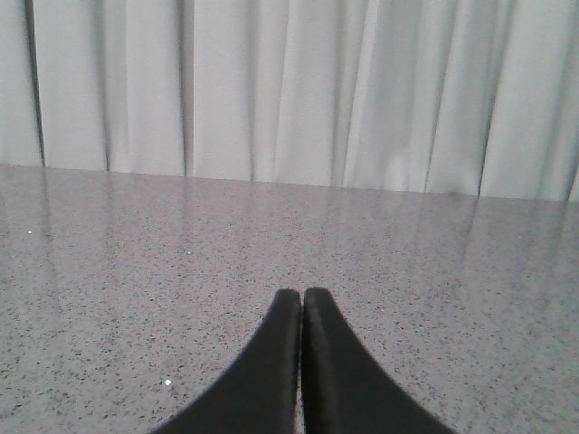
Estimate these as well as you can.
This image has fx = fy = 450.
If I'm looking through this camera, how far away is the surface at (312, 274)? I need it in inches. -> I'd say 17.4 inches.
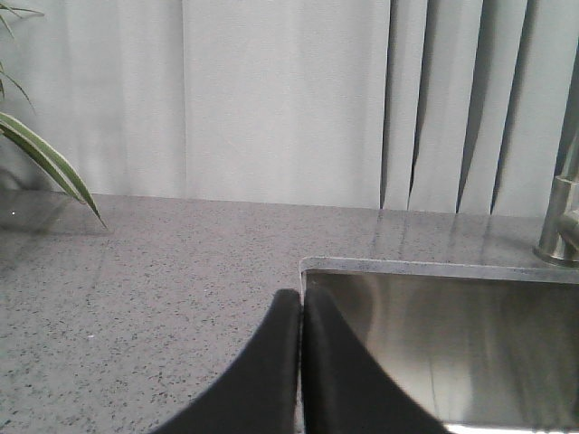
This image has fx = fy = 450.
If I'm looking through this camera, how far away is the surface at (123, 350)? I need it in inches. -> I'd say 12.3 inches.
